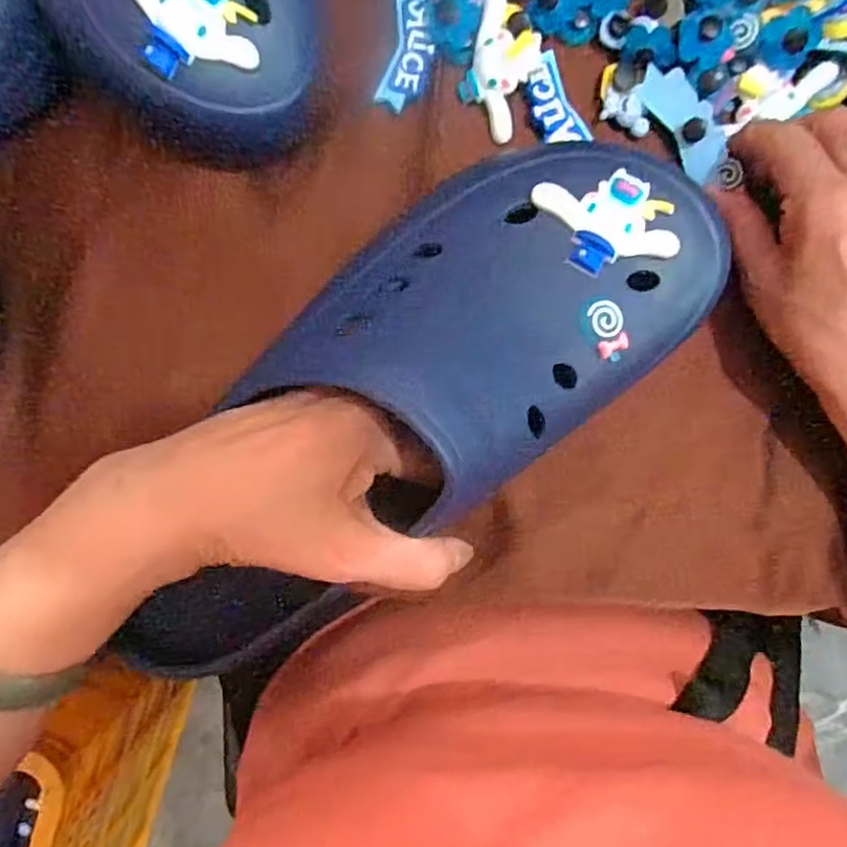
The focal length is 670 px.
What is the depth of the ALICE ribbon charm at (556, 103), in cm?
31.7
